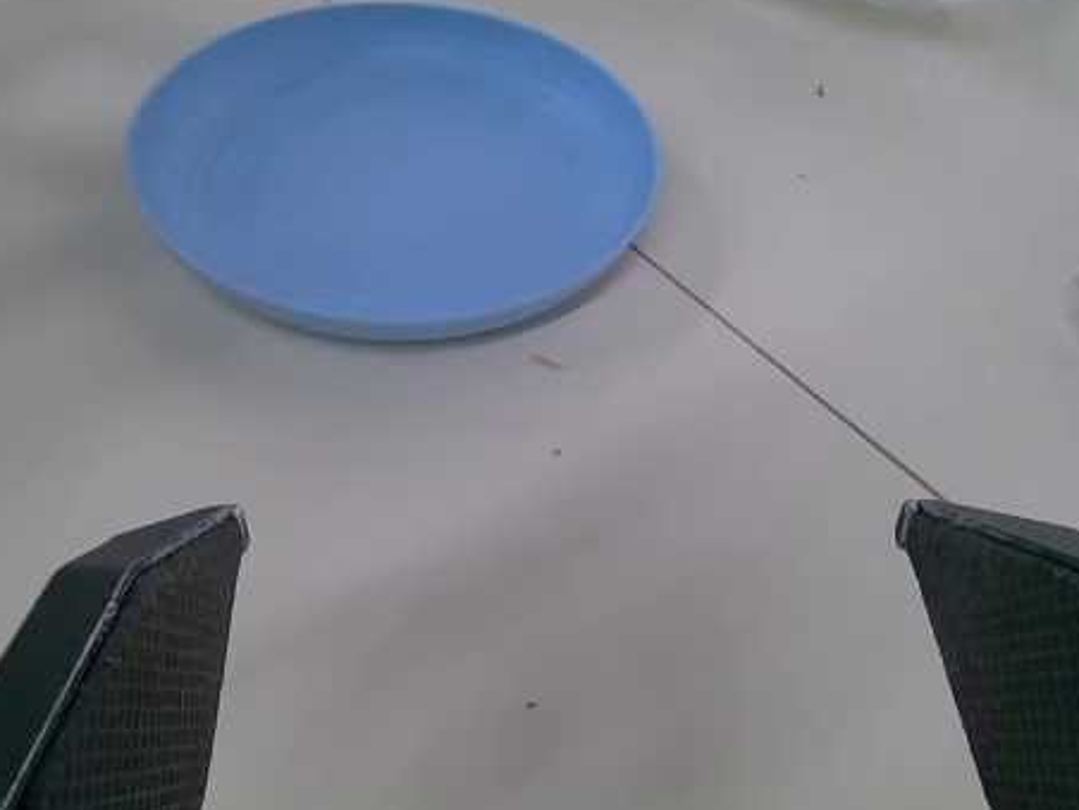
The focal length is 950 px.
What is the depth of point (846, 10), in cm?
49.6
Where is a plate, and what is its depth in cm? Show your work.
Position in the image: (385, 170)
Opposite edges: (132, 170), (657, 170)
Apparent size = 657 - 132 = 525 px
Actual size ~ 20.1 cm
Distance = focal length * actual size / apparent size = 950 * 20.1 / 525 = 36.4 cm
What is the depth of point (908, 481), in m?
0.312
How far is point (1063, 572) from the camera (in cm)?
7.5
